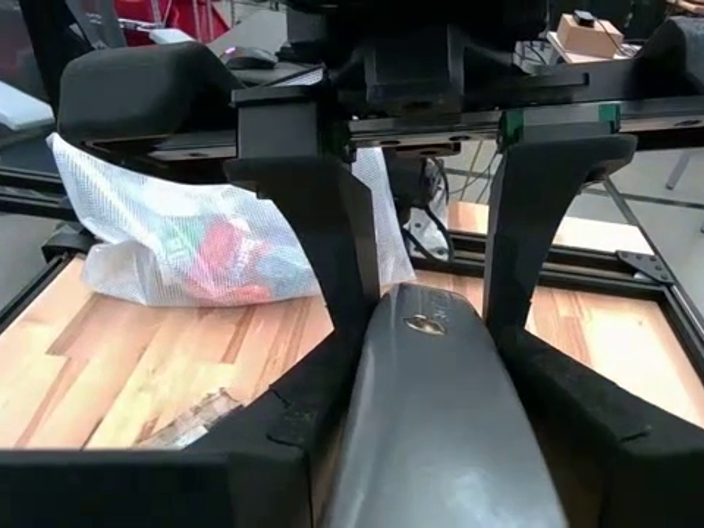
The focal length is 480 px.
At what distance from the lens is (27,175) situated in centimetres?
65.9

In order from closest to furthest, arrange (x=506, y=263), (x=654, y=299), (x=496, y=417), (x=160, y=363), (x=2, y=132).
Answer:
(x=496, y=417), (x=506, y=263), (x=160, y=363), (x=654, y=299), (x=2, y=132)

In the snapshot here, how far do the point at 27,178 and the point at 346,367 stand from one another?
724 millimetres

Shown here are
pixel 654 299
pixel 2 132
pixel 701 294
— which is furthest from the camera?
pixel 701 294

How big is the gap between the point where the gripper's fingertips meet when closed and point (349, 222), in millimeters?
41

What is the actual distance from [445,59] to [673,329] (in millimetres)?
584

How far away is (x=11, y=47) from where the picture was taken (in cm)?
127.7

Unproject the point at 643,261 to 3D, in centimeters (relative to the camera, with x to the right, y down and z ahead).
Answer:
(39.6, -0.3, 62.2)

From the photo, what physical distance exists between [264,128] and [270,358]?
0.377 m

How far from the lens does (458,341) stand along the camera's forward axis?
0.091 m

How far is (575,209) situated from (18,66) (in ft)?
7.654

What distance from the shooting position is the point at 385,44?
0.373 ft

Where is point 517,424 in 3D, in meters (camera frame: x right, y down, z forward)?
(0.024, 0.024, 0.069)

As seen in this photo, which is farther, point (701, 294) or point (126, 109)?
point (701, 294)

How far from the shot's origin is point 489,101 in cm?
12.2

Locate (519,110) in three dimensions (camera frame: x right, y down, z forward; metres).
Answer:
(0.044, -0.040, 0.121)

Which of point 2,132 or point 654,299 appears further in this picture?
point 2,132

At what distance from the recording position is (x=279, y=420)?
0.064 metres

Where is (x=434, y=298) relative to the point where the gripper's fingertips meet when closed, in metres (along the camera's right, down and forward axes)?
(0.001, -0.011, 0.000)

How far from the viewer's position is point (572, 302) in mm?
575

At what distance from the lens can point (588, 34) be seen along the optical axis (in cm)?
207.9

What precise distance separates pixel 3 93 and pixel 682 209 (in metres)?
2.975

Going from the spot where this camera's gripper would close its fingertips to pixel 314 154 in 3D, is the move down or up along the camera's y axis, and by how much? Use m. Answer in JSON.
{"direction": "up", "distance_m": 0.046}

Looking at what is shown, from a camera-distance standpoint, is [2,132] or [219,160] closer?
[219,160]

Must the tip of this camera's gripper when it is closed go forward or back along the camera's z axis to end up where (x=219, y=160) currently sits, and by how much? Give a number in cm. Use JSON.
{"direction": "forward", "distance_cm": 4.4}

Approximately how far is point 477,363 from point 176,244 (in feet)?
1.475

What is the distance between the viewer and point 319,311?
0.531 meters
